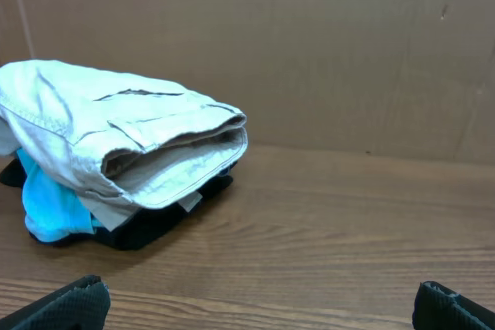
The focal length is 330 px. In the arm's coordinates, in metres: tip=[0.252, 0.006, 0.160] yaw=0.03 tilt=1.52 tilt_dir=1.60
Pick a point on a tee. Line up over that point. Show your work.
Tee: pixel (51, 203)
Going straight down, the gripper lands: below the image
Gap right in the image ≈ -0.208 m
Gap up in the image ≈ 0.210 m
Image right, in the arm's axes = (cos(yaw), sin(yaw)) = (cos(0.03), sin(0.03)) = (1.000, 0.030)
Image up, in the arm's axes = (-sin(yaw), cos(yaw)) = (-0.030, 1.000)
Move = gap right · image right + gap up · image up = -0.208 · (1.000, 0.030) + 0.210 · (-0.030, 1.000) = (-0.214, 0.204) m
Goal = tip + move = (0.252, 0.006) + (-0.214, 0.204) = (0.038, 0.210) m
Length of the move = √((-0.214)² + 0.204²) = 0.296 m
Lined up already (within 0.02 m)? 0.296 ≥ 0.02, so no
